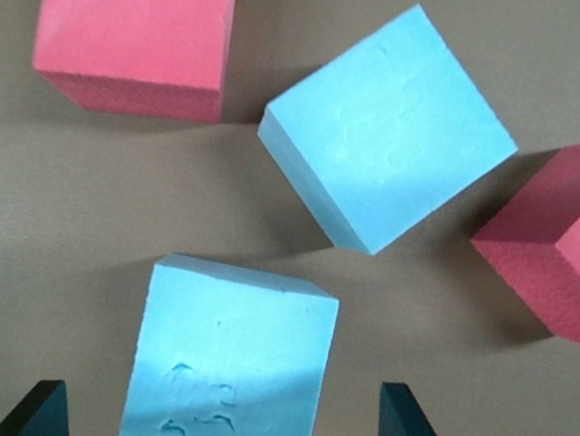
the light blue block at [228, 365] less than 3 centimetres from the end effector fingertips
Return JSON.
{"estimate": true}
